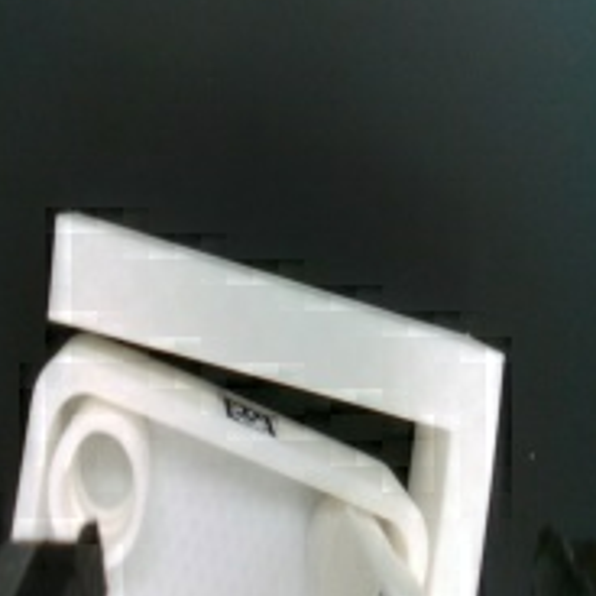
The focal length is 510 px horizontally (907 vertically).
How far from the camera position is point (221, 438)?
187 mm

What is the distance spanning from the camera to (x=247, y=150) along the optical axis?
212 mm

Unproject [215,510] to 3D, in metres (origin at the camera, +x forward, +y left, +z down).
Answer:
(0.214, 0.035, 0.050)

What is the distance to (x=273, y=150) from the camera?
21.4 centimetres

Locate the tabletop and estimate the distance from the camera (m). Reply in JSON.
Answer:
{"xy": [257, 118], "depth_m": 0.212}

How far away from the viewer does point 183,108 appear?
8.10 inches

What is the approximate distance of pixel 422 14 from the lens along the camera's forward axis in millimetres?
224

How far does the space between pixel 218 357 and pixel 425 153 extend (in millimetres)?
107

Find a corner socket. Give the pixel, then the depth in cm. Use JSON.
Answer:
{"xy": [102, 468], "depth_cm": 19.8}

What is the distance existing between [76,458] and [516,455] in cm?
19.4

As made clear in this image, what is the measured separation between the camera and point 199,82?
206 millimetres

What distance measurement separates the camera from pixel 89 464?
0.192 meters

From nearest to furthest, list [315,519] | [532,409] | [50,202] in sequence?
[50,202] → [315,519] → [532,409]

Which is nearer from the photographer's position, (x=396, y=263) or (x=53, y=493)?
(x=53, y=493)

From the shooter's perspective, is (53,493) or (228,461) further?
(228,461)

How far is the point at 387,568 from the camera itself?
177 mm

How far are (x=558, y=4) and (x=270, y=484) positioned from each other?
0.583 ft

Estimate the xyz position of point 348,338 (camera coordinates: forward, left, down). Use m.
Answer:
(0.195, -0.019, 0.009)

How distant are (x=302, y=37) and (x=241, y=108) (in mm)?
31
